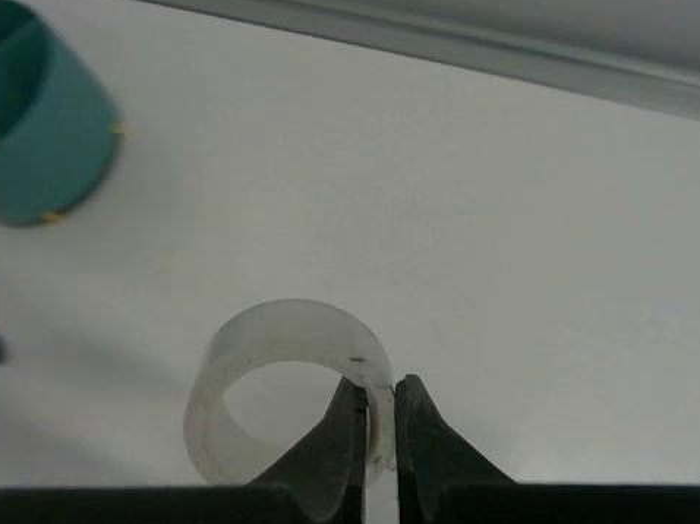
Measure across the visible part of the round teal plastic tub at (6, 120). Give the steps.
Physical size ≈ 15.9 cm
Opposite edges: (16, 2), (16, 224)
Size in the image = 224 - 2 = 222 px
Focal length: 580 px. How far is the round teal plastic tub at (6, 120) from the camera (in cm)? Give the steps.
Depth = focal length * physical size / size in the image = 580 * 15.9 / 222 = 41.5 cm
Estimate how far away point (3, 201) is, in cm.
40.7
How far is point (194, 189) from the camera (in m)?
0.45
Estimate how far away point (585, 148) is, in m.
0.41
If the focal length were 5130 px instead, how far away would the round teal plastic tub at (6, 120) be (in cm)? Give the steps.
Depth = focal length * physical size / size in the image = 5130 * 15.9 / 222 = 367.4 cm
